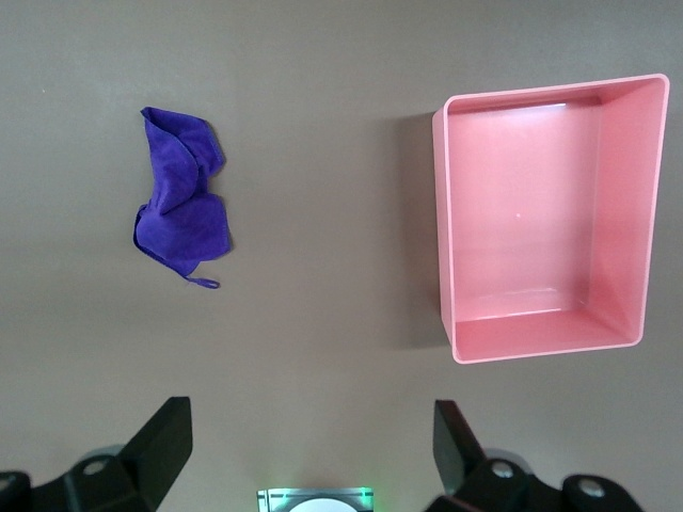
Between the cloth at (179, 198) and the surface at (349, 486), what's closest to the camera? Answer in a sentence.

Of the cloth at (179, 198) and the surface at (349, 486), the lower depth value goes to the cloth at (179, 198).

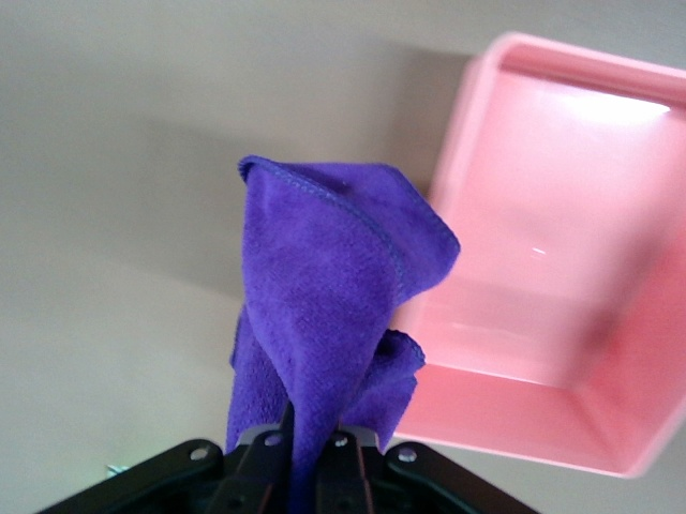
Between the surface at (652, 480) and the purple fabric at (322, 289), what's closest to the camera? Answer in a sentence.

Of the surface at (652, 480) and the purple fabric at (322, 289), the lower depth value goes to the purple fabric at (322, 289).

